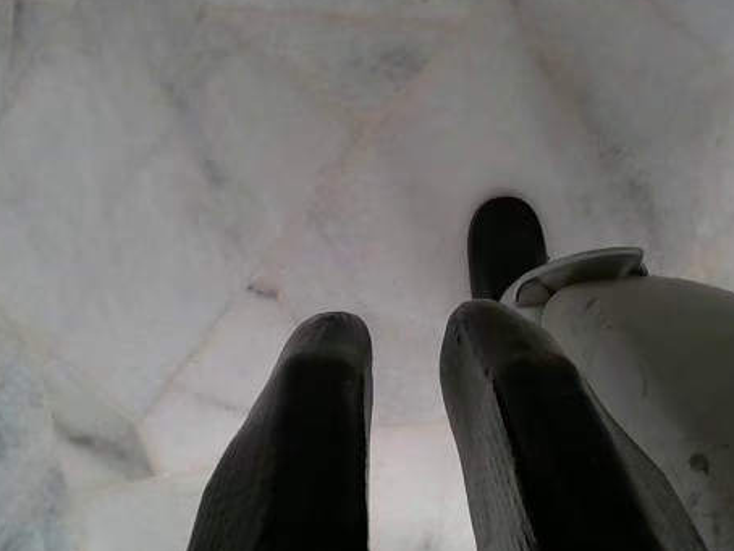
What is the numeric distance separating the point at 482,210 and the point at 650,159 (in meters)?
0.17

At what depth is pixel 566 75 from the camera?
0.61 m

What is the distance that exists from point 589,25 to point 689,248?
0.744ft

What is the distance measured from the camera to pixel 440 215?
24.11 inches

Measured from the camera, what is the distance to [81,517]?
0.69 m

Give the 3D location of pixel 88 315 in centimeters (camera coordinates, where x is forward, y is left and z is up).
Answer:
(67.0, 28.6, -4.2)

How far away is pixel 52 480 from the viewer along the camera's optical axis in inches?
27.19

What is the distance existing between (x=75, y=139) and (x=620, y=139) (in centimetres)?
52.8

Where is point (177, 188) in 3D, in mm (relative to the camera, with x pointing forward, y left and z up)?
(646, 187, 86)

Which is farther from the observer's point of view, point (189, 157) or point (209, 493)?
point (189, 157)

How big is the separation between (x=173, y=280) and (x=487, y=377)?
2.024ft

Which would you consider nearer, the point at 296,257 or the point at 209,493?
the point at 209,493

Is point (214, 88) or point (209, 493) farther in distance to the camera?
point (214, 88)

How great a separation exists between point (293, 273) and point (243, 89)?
0.18 meters

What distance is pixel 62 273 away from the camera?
669 mm

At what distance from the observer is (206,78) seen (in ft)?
2.08

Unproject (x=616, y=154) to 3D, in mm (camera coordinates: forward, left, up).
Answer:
(619, -233, 113)

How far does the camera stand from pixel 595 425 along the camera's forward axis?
66 millimetres

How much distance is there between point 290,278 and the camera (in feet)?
2.10

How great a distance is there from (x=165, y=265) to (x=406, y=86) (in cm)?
29.2

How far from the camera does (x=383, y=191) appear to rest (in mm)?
619
